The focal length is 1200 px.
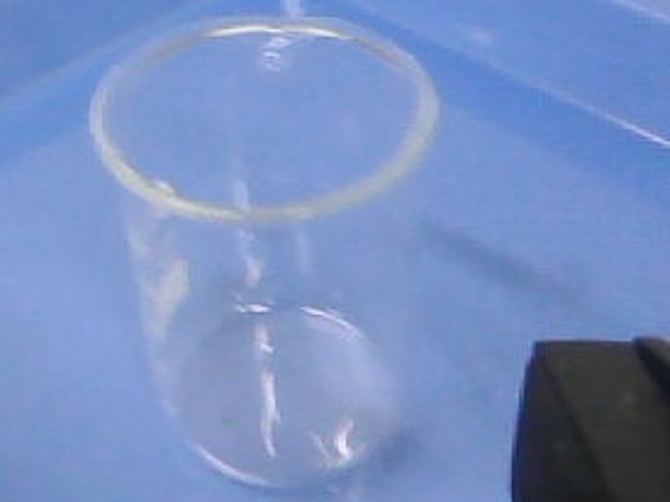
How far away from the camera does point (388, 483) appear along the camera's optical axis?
240 millimetres

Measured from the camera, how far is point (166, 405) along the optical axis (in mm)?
252

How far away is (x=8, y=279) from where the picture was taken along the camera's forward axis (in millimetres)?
281

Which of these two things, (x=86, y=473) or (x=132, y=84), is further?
(x=86, y=473)

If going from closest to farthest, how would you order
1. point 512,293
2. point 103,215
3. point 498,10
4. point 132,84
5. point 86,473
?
1. point 132,84
2. point 86,473
3. point 512,293
4. point 103,215
5. point 498,10

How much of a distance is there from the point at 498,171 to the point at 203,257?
0.118m

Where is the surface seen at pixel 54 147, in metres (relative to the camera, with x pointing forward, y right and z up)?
(0.319, -0.075, 0.028)

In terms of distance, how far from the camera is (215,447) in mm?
242

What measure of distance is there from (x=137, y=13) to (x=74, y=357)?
0.403 ft

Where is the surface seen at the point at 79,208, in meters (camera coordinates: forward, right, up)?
(0.301, -0.064, 0.010)

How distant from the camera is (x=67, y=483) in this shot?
0.239m

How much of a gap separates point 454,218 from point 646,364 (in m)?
0.188

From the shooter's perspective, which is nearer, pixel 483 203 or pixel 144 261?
pixel 144 261

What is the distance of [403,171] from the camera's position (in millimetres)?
205

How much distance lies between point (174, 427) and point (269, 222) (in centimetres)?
6.8

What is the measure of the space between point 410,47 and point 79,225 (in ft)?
0.364

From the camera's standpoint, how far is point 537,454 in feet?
0.363

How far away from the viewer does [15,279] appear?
281mm

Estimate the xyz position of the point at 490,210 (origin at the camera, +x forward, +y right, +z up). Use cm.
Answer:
(29.7, 3.7, 1.0)

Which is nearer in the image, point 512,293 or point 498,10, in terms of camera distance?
point 512,293

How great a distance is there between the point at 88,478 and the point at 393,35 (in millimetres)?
167

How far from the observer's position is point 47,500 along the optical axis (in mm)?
236

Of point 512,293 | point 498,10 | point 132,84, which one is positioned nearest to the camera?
point 132,84
